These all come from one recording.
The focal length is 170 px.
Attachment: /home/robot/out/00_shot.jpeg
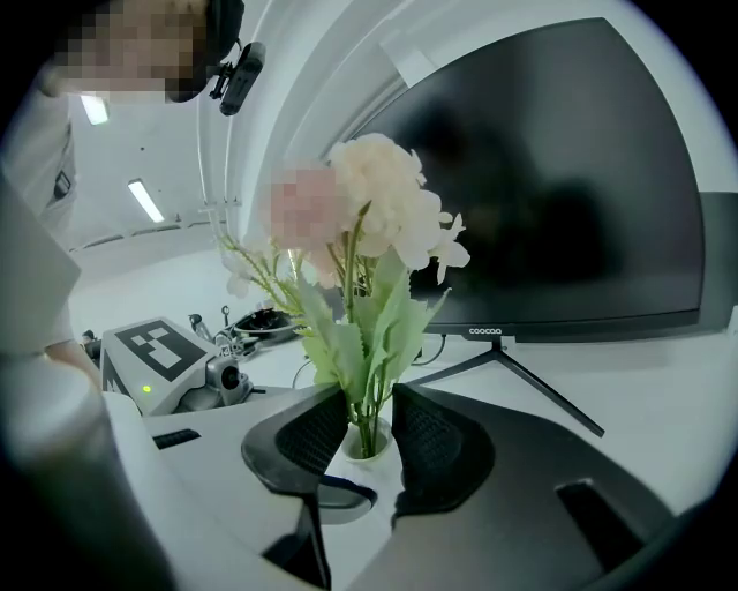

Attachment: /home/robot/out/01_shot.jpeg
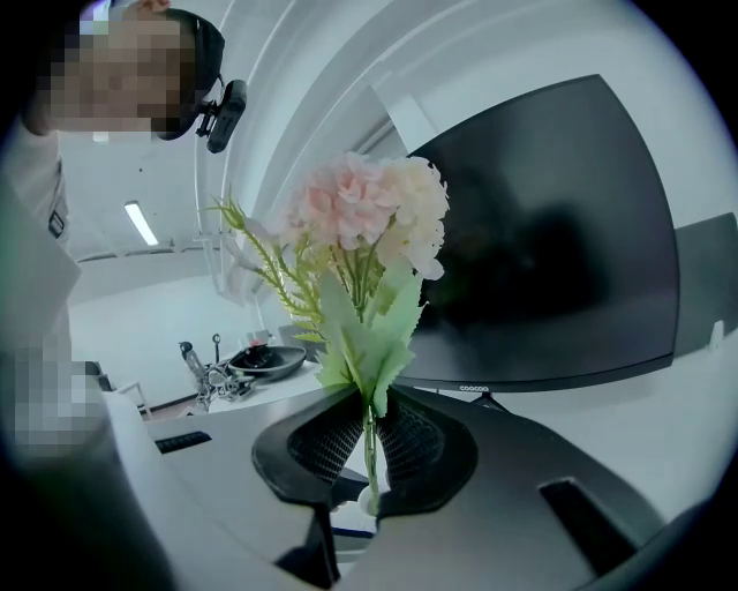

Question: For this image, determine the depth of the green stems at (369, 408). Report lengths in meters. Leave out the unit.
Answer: 0.094

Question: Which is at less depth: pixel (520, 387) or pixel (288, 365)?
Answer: pixel (520, 387)

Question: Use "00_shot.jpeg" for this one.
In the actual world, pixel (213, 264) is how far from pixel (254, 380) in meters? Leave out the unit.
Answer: 3.528

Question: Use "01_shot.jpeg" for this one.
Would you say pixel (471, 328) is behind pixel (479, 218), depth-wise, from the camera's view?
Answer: yes

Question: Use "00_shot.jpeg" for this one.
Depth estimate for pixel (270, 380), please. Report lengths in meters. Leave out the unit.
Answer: 0.442

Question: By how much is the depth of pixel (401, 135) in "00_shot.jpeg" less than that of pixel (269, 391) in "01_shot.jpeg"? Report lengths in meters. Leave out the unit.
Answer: 0.437

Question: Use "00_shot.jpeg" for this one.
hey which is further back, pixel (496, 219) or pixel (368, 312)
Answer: pixel (496, 219)

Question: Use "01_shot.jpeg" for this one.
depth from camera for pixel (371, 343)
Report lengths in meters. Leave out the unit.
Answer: 0.092

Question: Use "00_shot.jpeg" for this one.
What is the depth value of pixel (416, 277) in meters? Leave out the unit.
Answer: 0.257

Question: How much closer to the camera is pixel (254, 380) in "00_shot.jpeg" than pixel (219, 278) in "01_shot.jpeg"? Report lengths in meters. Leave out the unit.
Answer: 1.800

